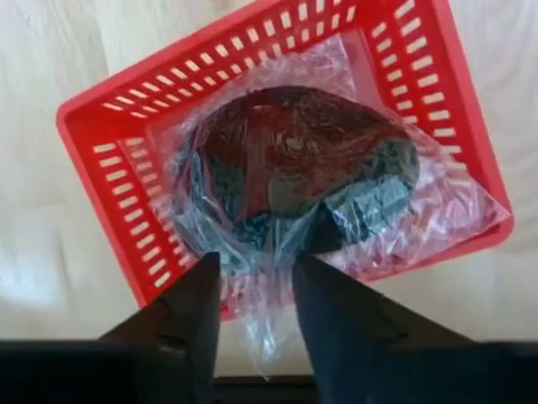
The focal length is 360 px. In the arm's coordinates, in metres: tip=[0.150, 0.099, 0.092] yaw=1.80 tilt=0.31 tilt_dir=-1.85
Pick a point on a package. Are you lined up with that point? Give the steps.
Package: at (304, 174)
Going straight down, the gripper lands at: (262, 252)
Offset right in the image ≈ 0.012 m
Offset up in the image ≈ 0.026 m
Image right, in the arm's axes = (cos(yaw), sin(yaw)) = (cos(1.80), sin(1.80)) = (-0.227, 0.974)
Image up, in the arm's axes = (-sin(yaw), cos(yaw)) = (-0.974, -0.227)
Move = offset right × image right + offset up × image up = 0.012 × (-0.227, 0.974) + 0.026 × (-0.974, -0.227) = (-0.028, 0.006) m
Target = tip + move = (0.150, 0.099) + (-0.028, 0.006) = (0.122, 0.105) m
Distance to move = √((-0.028)² + 0.006²) = 0.029 m
Lined up (within 0.02 m)? 0.029 ≥ 0.02, so no
